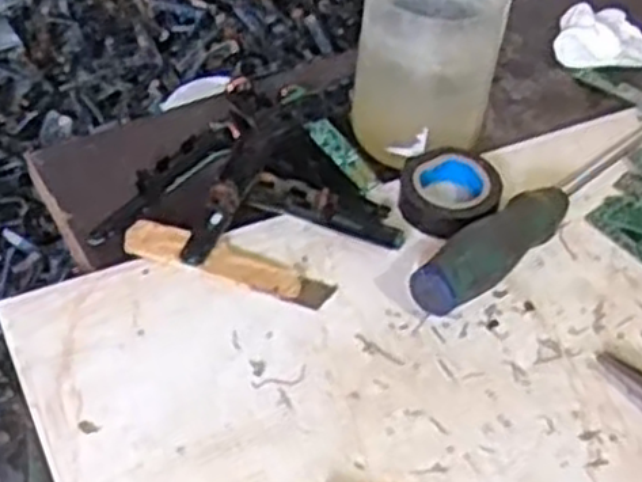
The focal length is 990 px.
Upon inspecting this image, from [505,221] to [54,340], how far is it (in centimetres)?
22.3

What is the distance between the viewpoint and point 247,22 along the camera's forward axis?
125.6cm

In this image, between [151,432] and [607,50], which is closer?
[151,432]

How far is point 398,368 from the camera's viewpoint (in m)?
0.462

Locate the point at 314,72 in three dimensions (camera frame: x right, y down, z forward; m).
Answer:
(-0.004, -0.102, 0.597)

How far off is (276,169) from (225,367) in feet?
0.444

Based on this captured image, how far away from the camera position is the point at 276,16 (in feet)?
4.142

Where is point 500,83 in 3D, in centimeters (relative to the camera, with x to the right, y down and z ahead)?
(11.1, -9.8, 62.9)

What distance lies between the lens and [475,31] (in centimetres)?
51.5

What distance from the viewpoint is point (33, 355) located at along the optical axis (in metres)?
0.443

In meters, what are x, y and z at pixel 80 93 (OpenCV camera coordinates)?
(-0.299, -0.184, 1.204)

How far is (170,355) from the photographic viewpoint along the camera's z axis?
1.479 ft

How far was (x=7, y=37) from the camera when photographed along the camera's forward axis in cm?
127.5

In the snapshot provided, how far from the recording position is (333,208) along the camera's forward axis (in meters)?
0.517

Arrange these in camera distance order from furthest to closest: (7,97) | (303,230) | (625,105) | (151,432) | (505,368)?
(7,97) > (625,105) > (303,230) > (505,368) > (151,432)

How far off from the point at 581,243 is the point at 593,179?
0.180 ft

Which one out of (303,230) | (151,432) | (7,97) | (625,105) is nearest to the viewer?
(151,432)

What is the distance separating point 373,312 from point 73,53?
0.888 metres

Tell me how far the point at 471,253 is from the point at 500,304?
39mm

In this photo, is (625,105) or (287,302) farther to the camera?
(625,105)

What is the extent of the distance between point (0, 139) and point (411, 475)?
0.822 m

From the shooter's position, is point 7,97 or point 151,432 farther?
point 7,97

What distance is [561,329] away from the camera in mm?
487
